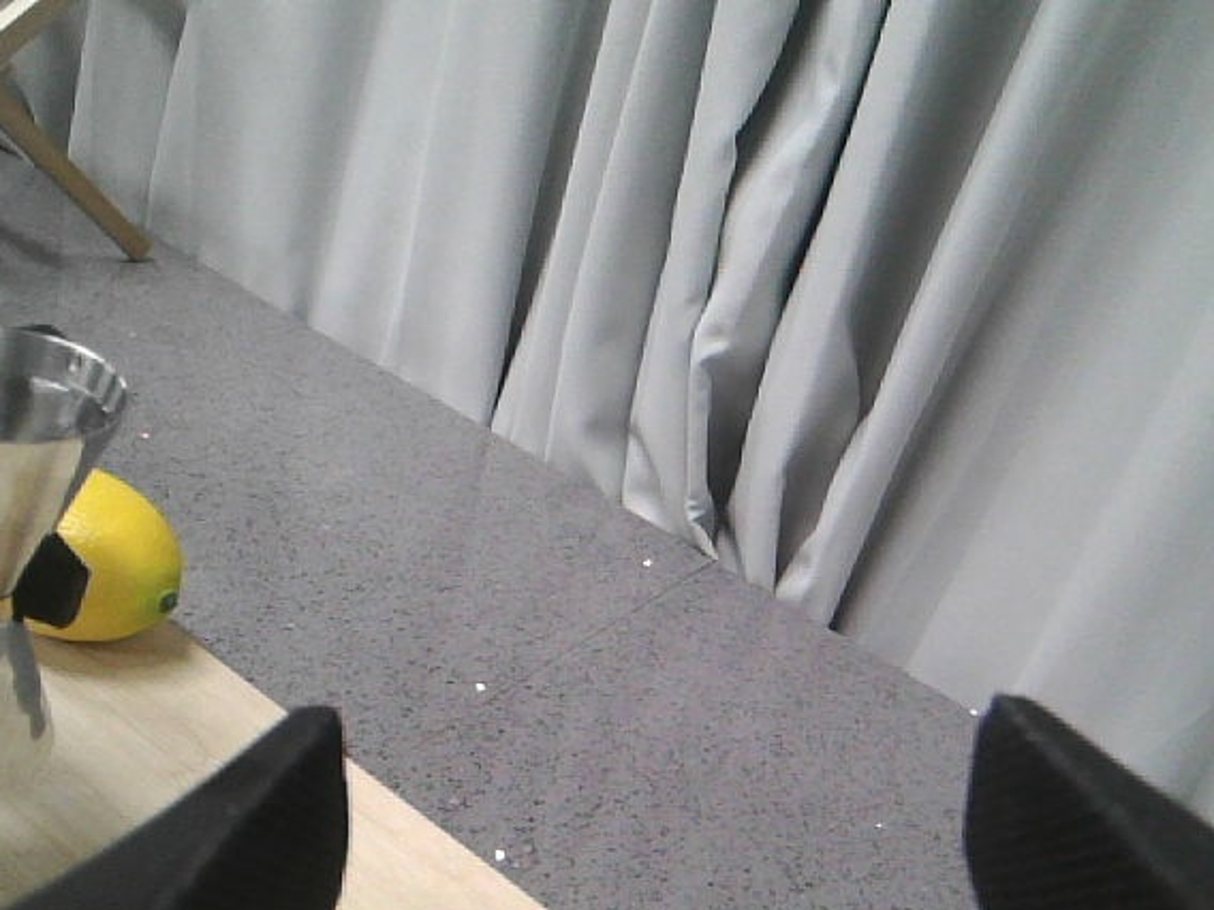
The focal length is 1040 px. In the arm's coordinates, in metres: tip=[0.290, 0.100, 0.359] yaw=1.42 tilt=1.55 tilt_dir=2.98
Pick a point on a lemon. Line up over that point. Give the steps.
Lemon: at (118, 532)
Where the gripper would land: below the image
Error right in the image ≈ -0.172 m
Error up in the image ≈ 0.268 m
Image right, in the arm's axes = (cos(yaw), sin(yaw)) = (cos(1.42), sin(1.42)) = (0.150, 0.989)
Image up, in the arm's axes = (-sin(yaw), cos(yaw)) = (-0.989, 0.150)
Move = error right × image right + error up × image up = -0.172 × (0.150, 0.989) + 0.268 × (-0.989, 0.150) = (-0.291, -0.130) m
Goal = tip + move = (0.290, 0.100) + (-0.291, -0.130) = (-0.001, -0.030) m
Distance to move = √((-0.291)² + (-0.130)²) = 0.319 m
Lined up to begin with (within 0.02 m)? 0.319 ≥ 0.02, so no
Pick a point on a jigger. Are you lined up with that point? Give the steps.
Jigger: at (52, 394)
Where the gripper would land: below the image
Error right in the image ≈ -0.138 m
Error up in the image ≈ 0.144 m
Image right, in the arm's axes = (cos(yaw), sin(yaw)) = (cos(1.42), sin(1.42)) = (0.150, 0.989)
Image up, in the arm's axes = (-sin(yaw), cos(yaw)) = (-0.989, 0.150)
Move = error right × image right + error up × image up = -0.138 × (0.150, 0.989) + 0.144 × (-0.989, 0.150) = (-0.163, -0.115) m
Goal = tip + move = (0.290, 0.100) + (-0.163, -0.115) = (0.127, -0.015) m
Distance to move = √((-0.163)² + (-0.115)²) = 0.199 m
Lined up (within 0.02 m)? 0.199 ≥ 0.02, so no
